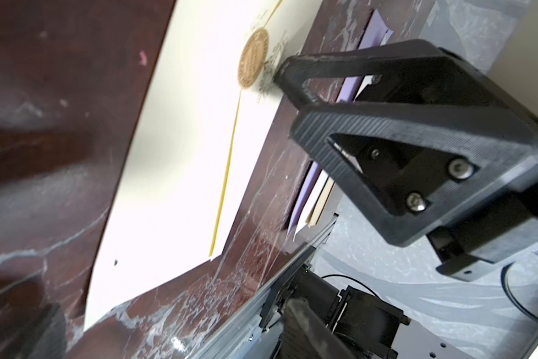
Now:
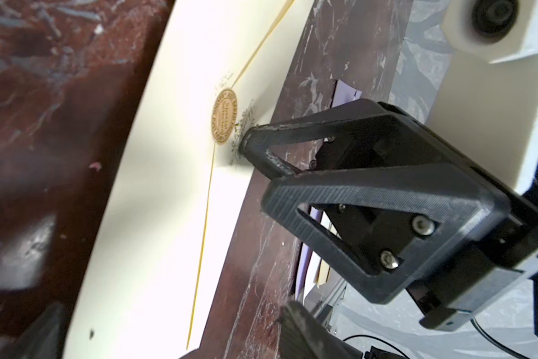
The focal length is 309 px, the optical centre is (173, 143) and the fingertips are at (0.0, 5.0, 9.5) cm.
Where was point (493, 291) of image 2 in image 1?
[525, 244]
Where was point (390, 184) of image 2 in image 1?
[433, 120]
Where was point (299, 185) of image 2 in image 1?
[333, 113]
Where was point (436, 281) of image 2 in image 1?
[463, 229]
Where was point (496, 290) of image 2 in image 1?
[529, 243]
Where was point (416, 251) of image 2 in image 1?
[447, 194]
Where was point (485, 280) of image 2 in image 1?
[517, 230]
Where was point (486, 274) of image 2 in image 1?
[520, 224]
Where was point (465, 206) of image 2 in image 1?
[513, 150]
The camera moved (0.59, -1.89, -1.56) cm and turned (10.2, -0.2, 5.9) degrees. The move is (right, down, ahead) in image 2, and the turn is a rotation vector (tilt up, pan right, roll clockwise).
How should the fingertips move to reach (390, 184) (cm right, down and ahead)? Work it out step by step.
Same point in image 1: (433, 120)
Lens distortion: small, but non-square pixels can throw off triangulation
Depth by eye ≈ 12.3 cm
Right of the camera = (x - centre x) * depth / focal length = (390 - 173) * 12.3 / 309 = 8.6 cm
Down from the camera = (y - centre y) * depth / focal length = (184 - 143) * 12.3 / 309 = 1.6 cm
From the fingertips = (right, down, depth) - fingertips = (8.6, 1.6, 12.3) - (0.0, 5.0, 9.5) = (8.6, -3.4, 2.8) cm
Would closing now pinch that exact spot? no
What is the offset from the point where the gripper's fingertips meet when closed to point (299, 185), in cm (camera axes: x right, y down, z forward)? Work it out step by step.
Same point in image 1: (333, 113)
Lens distortion: small, but non-square pixels can throw off triangulation
Depth by eye ≈ 12.6 cm
Right of the camera = (x - centre x) * depth / focal length = (299 - 173) * 12.6 / 309 = 5.1 cm
Down from the camera = (y - centre y) * depth / focal length = (185 - 143) * 12.6 / 309 = 1.7 cm
From the fingertips = (right, down, depth) - fingertips = (5.1, 1.7, 12.6) - (0.0, 5.0, 9.5) = (5.1, -3.3, 3.1) cm
Would closing now pinch that exact spot? no
